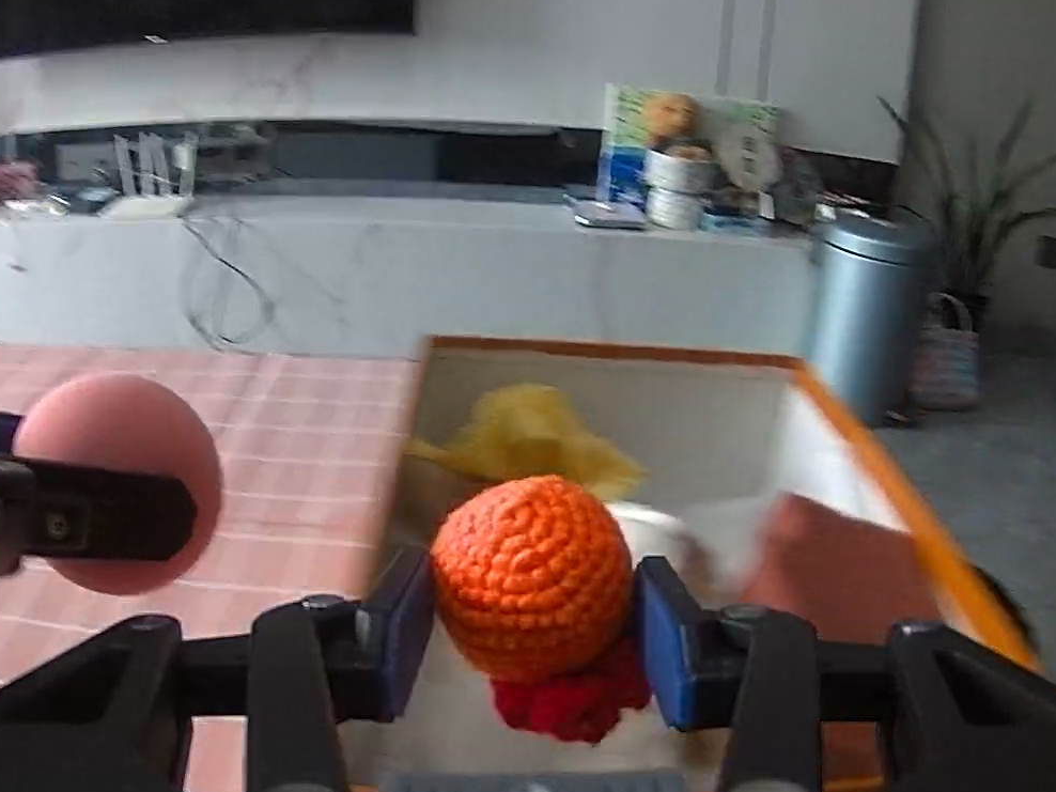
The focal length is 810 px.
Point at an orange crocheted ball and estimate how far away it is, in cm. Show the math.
Position in the image: (534, 567)
Edge pixels: (439, 609), (626, 549)
Apparent size = √((626 − 439)² + (609 − 549)²) = 196 px
Real size ≈ 3.1 cm
Depth = focal length × real size / apparent size = 810 × 3.1 / 196 = 12.8 cm
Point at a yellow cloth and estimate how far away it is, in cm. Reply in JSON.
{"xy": [523, 431], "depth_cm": 36.4}
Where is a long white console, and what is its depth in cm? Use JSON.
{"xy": [356, 277], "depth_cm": 163.5}
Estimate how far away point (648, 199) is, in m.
1.81
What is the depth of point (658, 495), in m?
0.47
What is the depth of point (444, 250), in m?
1.62
